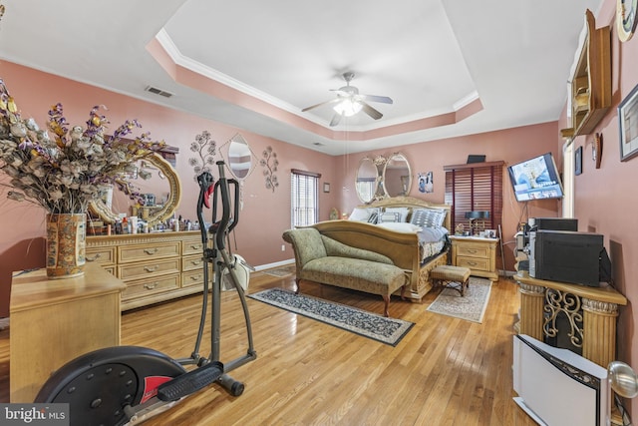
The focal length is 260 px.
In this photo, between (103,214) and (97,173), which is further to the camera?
(103,214)

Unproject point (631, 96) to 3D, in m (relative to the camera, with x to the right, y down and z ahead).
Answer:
(1.55, -0.58, 1.30)

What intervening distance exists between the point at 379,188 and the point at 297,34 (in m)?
4.06

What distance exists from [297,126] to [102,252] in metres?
3.38

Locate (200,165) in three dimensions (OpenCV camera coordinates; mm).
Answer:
(-1902, -771, 4207)

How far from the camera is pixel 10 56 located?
8.48 ft

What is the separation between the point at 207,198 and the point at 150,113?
2752 mm

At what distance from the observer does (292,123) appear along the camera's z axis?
15.2ft

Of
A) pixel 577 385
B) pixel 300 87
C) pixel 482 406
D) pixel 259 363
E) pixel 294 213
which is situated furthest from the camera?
pixel 294 213

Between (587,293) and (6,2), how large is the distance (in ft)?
14.2

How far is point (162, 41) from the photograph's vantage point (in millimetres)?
2742

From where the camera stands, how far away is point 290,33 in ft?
8.57

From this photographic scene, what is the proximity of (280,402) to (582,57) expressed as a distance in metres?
3.11

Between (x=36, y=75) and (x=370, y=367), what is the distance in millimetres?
4381

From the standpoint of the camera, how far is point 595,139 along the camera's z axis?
1928 millimetres

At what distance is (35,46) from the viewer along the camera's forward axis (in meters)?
2.43

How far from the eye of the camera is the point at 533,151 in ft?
14.6

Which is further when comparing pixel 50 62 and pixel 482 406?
pixel 50 62

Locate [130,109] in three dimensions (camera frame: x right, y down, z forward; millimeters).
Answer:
(-2486, -1364, 3438)

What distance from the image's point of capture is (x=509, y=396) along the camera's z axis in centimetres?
167

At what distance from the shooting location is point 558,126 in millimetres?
4137

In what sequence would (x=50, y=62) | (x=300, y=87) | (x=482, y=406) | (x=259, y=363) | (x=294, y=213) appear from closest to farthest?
(x=482, y=406), (x=259, y=363), (x=50, y=62), (x=300, y=87), (x=294, y=213)
